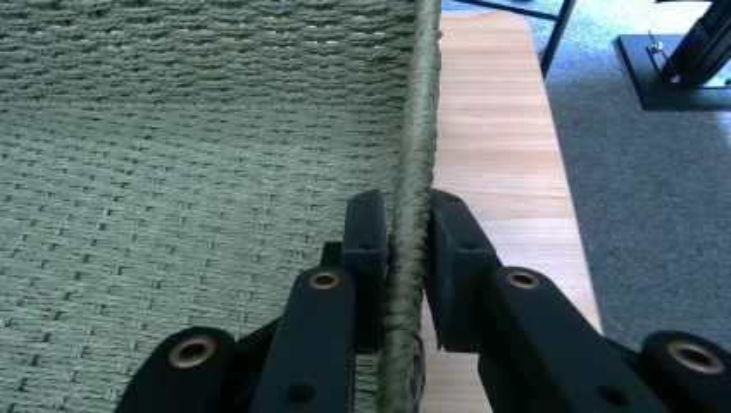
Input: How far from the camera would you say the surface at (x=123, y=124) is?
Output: 10.1in
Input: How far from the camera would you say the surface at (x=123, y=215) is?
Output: 8.6in
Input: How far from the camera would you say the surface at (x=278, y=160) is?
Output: 9.1in
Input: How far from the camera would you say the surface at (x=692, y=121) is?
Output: 39.6in
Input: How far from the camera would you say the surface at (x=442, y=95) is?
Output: 10.3in
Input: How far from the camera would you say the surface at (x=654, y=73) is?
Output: 42.2in
